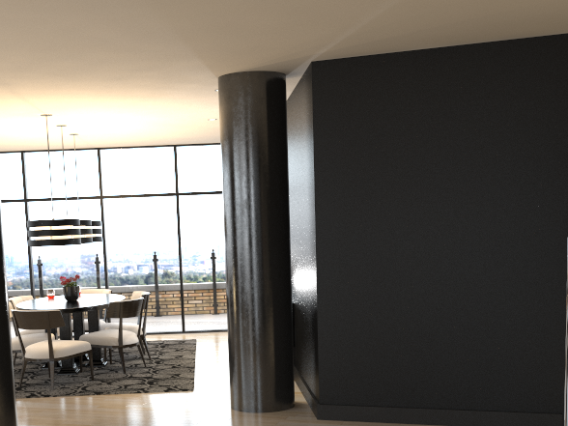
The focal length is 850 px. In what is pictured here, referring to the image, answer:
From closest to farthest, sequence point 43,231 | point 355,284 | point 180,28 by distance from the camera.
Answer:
point 180,28
point 355,284
point 43,231

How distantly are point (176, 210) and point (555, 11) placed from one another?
781 centimetres

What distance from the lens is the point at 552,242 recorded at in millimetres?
6141

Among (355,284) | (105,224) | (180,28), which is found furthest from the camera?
(105,224)

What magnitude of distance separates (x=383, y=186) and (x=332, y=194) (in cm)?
38

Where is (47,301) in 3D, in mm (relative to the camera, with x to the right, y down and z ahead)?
(-2693, 994, 9555)

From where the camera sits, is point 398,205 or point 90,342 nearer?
point 398,205

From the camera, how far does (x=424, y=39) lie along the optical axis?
6096mm

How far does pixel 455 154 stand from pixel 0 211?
3.63 meters

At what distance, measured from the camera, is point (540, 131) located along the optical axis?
6174mm

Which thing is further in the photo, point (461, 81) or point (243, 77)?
point (243, 77)

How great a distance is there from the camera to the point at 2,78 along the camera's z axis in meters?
6.71

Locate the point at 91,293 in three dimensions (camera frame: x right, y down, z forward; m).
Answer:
(-2.49, 1.02, 10.90)

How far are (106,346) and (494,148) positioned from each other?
4.69m

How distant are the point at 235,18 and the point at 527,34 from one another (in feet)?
6.95

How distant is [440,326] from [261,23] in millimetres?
2544

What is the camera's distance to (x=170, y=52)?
6080 millimetres

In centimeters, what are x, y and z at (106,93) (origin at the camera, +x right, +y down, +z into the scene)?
(-156, -104, 765)

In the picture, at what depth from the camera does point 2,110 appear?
8.36 metres

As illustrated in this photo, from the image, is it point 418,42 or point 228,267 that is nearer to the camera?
point 418,42

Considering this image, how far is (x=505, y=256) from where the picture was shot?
6230 millimetres

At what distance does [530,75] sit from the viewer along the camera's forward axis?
6.20 m

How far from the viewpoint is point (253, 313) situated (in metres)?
6.92
